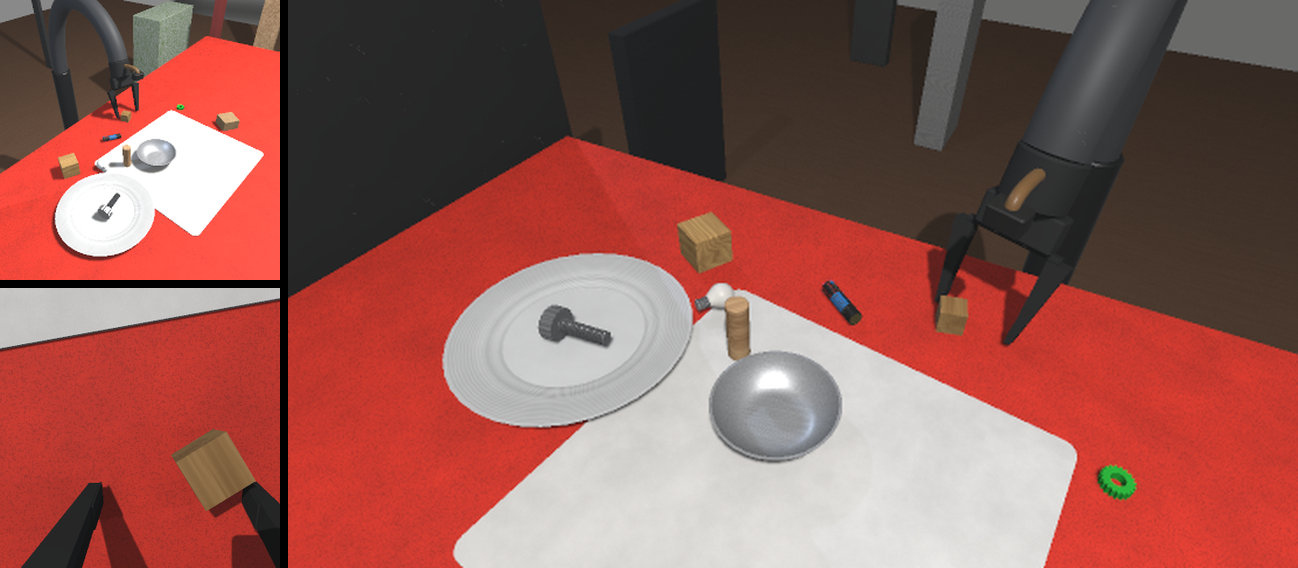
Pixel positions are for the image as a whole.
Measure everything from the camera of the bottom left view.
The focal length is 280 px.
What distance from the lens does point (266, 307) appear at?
16.8 centimetres

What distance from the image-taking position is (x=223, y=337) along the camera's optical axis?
0.170 meters

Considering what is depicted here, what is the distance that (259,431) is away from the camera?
0.561ft

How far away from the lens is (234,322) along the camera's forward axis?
169 millimetres

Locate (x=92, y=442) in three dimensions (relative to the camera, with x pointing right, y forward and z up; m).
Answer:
(-0.029, 0.174, -0.009)

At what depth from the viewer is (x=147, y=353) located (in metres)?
0.171

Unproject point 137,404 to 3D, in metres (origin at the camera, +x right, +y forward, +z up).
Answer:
(-0.001, 0.172, 0.014)

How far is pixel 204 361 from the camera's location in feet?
0.559

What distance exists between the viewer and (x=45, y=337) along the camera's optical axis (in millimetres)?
170

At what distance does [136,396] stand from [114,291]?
0.062 m

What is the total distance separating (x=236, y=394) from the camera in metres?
0.171

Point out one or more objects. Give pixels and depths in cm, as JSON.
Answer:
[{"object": "block", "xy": [213, 467], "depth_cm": 14.2}]

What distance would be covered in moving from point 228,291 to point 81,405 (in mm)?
111
